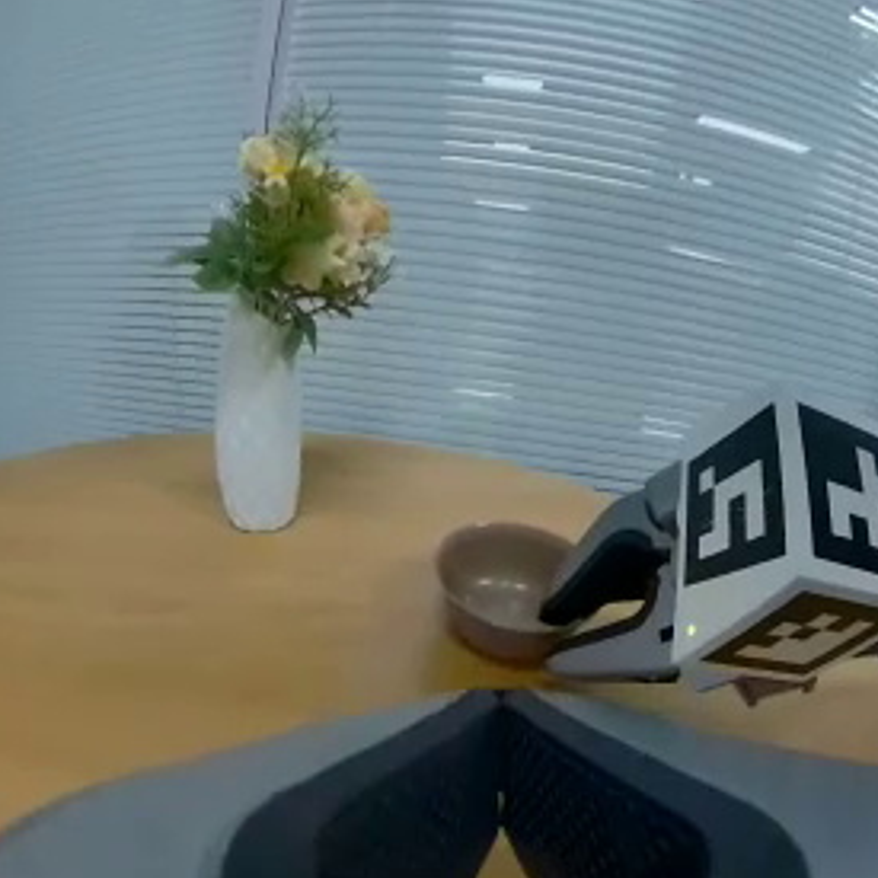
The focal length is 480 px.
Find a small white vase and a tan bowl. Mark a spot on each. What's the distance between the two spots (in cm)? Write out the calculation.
Small white vase: pixel (260, 384), depth ≈ 35.4 cm
Tan bowl: pixel (496, 569), depth ≈ 34.8 cm
Offset in the image plane ≈ 23.2 cm
Depth offset = 35.4 − 34.8 = 0.6 cm
Straight-line distance = √(offset in the image plane² + depth offset²) = √(23.2² + 0.6²) = 23.2 cm
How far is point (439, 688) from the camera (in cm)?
27.8
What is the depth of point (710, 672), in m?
0.16
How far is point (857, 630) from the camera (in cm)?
13.0
